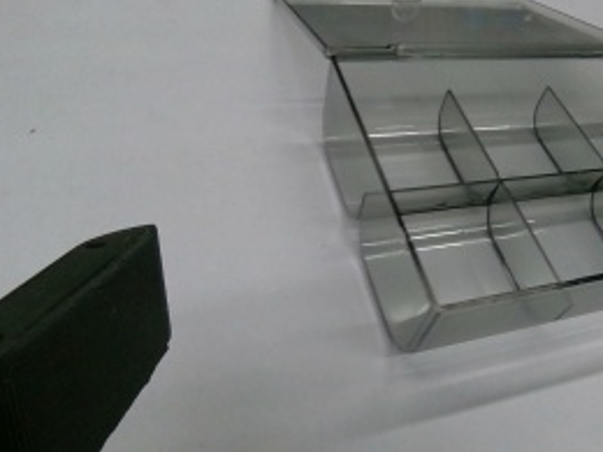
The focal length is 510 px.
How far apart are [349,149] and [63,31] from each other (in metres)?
0.17

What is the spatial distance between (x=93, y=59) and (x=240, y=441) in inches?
7.85

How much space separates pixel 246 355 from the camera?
0.586ft

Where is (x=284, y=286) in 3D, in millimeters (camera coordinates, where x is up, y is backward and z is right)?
(-23, -196, -6)

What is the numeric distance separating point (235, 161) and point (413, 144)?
87 millimetres

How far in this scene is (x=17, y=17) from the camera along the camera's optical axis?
27.9 cm

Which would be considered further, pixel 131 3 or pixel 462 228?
pixel 131 3

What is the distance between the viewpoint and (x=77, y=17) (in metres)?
0.28

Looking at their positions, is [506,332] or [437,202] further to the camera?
[437,202]

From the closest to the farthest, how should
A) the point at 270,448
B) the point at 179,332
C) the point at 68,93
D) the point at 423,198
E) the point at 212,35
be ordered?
the point at 270,448 < the point at 179,332 < the point at 423,198 < the point at 68,93 < the point at 212,35

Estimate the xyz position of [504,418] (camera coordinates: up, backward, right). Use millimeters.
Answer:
(-69, -169, 72)

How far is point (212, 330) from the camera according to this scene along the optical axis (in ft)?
0.60

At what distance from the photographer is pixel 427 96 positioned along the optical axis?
0.26 meters

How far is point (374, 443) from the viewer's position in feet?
0.53

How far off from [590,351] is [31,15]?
312 millimetres

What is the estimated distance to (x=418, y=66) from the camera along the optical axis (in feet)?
0.76

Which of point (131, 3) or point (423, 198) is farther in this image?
point (131, 3)

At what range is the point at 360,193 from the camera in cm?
19.5

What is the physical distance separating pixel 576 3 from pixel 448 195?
267mm

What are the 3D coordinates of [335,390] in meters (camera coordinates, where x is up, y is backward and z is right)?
(-0.057, -0.173, 0.012)

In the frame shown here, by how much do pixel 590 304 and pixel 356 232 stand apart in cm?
9.7

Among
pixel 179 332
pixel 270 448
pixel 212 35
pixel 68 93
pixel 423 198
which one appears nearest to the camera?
pixel 270 448

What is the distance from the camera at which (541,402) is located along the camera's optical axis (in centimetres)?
17.4
